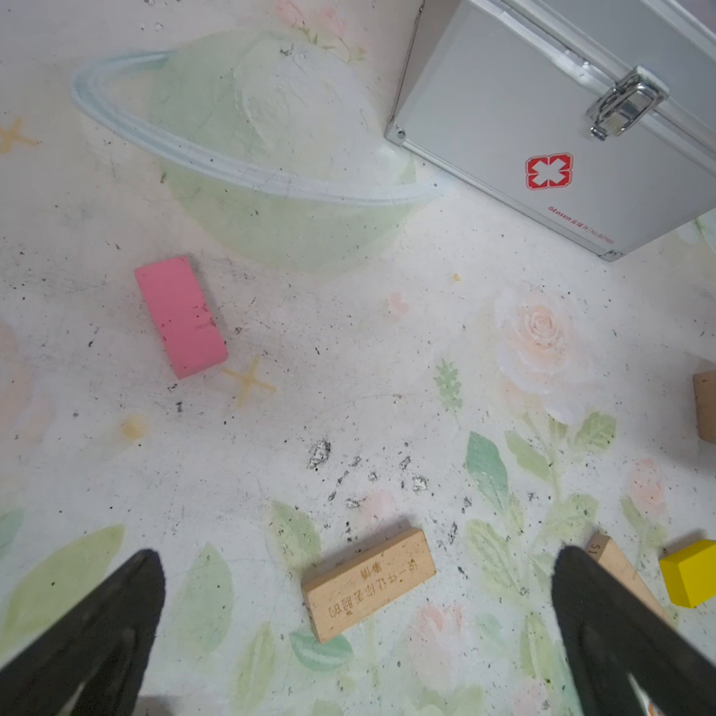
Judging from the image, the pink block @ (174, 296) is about 6.2 cm long.
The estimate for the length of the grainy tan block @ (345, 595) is 7.4 cm.
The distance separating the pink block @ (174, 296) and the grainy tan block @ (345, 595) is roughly 17.8 cm.
